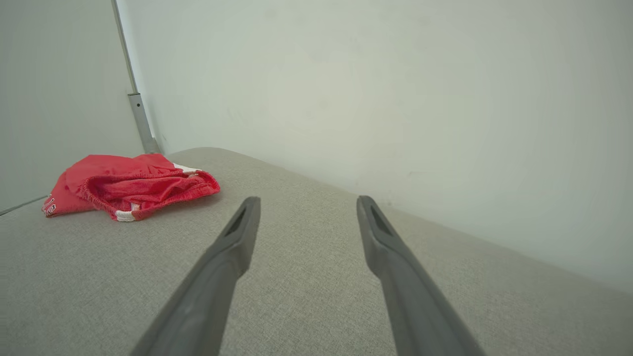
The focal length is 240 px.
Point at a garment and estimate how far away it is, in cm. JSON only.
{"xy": [130, 185], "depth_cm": 31.4}
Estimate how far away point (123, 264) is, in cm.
24.8
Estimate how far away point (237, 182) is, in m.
0.406
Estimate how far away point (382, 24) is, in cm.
43.5
